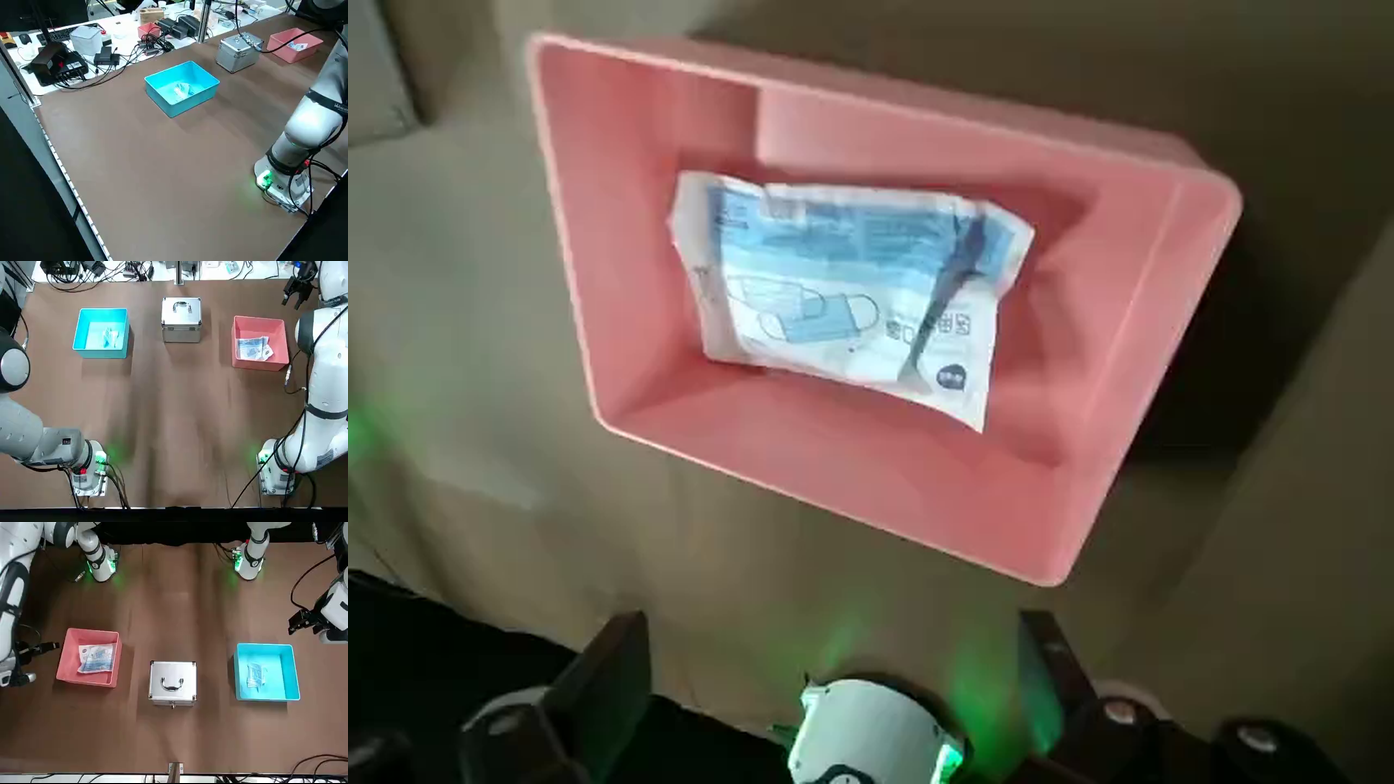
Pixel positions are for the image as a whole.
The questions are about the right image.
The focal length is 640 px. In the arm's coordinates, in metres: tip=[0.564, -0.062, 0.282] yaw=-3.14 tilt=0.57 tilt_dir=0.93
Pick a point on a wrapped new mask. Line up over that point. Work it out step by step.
Wrapped new mask: at (846, 299)
Spot straight below the gripper: (1016, 268)
Error right in the image: about -0.103 m
Error up in the image: about -0.033 m
Image right, in the arm's axes = (cos(yaw), sin(yaw)) = (cos(-3.14), sin(-3.14)) = (-1.000, -0.002)
Image up, in the arm's axes = (-sin(yaw), cos(yaw)) = (0.002, -1.000)
Move = error right * image right + error up * image up = -0.103 * (-1.000, -0.002) + (-0.033) * (0.002, -1.000) = (0.103, 0.033) m
New position = tip + move = (0.564, -0.062) + (0.103, 0.033) = (0.667, -0.029) m
Distance to move = sqrt(0.103^2 + 0.033^2) = 0.108 m
Already lined up (within 0.02 m)? 0.108 >= 0.02, so no
